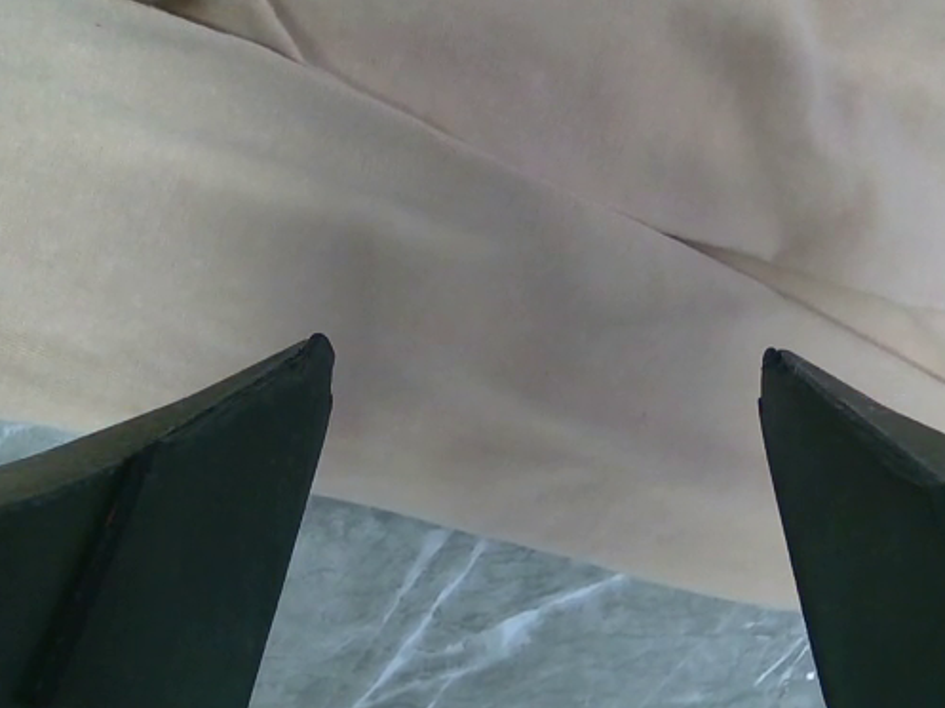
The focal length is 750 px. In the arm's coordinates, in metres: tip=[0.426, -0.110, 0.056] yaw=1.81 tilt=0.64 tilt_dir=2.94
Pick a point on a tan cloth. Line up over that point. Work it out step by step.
Tan cloth: pixel (818, 86)
Where the gripper would land: (500, 293)
Error right in the picture ≈ 0.083 m
Error up in the picture ≈ 0.050 m
Picture right, in the arm's axes = (cos(yaw), sin(yaw)) = (cos(1.81), sin(1.81)) = (-0.237, 0.972)
Picture up, in the arm's axes = (-sin(yaw), cos(yaw)) = (-0.972, -0.237)
Move = error right × picture right + error up × picture up = 0.083 × (-0.237, 0.972) + 0.050 × (-0.972, -0.237) = (-0.068, 0.069) m
Target = tip + move = (0.426, -0.110) + (-0.068, 0.069) = (0.358, -0.041) m
Distance to move = √((-0.068)² + 0.069²) = 0.097 m
Lined up before the move (within 0.02 m)? 0.097 ≥ 0.02, so no
